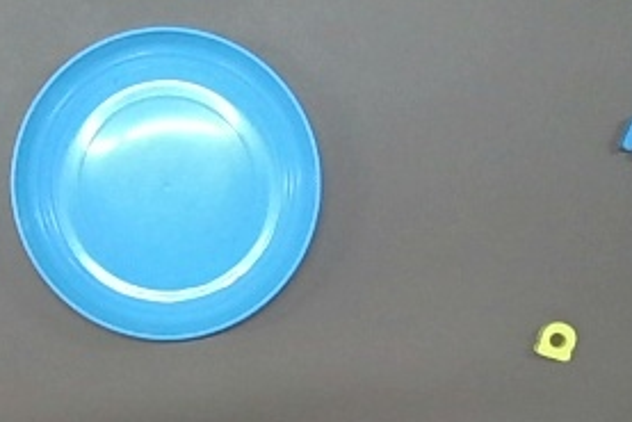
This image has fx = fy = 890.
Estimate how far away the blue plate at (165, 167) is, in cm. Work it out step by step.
Physical span: about 19.9 cm
Edge pixels: (166, 28), (166, 338)
Span in the image = 338 - 28 = 310 px
Depth = focal length * physical span / span in the image = 890 * 19.9 / 310 = 57.1 cm
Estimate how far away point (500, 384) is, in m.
0.610
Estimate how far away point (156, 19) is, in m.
0.578
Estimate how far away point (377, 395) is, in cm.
61.1
